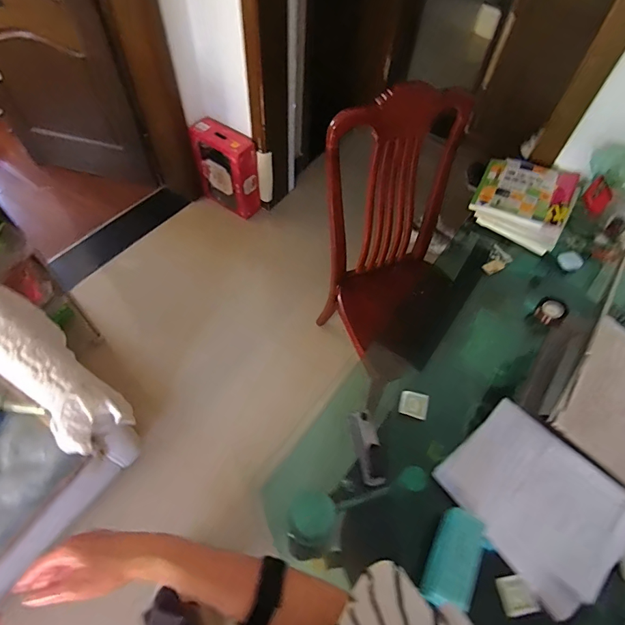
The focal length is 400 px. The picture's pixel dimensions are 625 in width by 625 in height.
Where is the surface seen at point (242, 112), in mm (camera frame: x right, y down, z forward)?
(-320, -913, 1841)

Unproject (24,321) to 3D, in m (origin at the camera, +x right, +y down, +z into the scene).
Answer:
(-0.785, 0.023, 1.097)

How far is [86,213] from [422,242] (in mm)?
1954

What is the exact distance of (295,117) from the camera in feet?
6.51

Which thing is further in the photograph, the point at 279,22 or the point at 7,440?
the point at 279,22

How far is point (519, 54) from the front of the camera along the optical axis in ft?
6.63

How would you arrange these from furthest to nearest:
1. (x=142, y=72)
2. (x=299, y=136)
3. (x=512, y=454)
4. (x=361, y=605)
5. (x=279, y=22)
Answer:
(x=299, y=136), (x=142, y=72), (x=279, y=22), (x=512, y=454), (x=361, y=605)

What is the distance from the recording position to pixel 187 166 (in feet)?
7.00

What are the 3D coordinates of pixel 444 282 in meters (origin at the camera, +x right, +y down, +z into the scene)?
(0.461, -0.104, 1.406)

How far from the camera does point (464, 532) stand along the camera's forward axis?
0.63m

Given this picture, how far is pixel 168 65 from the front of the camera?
5.882 feet

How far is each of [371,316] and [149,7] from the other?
60.47 inches

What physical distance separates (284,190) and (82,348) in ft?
4.17

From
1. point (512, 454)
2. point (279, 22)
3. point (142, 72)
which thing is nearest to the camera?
point (512, 454)

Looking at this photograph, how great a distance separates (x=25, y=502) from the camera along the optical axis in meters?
1.03

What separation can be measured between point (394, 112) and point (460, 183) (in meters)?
1.66

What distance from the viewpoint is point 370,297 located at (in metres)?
1.58

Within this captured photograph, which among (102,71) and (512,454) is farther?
(102,71)

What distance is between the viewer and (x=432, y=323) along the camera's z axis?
1.40 m

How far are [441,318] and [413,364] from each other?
184mm

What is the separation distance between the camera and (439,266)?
142.8cm

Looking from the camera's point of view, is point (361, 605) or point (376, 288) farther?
point (376, 288)

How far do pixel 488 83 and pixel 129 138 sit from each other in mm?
1988
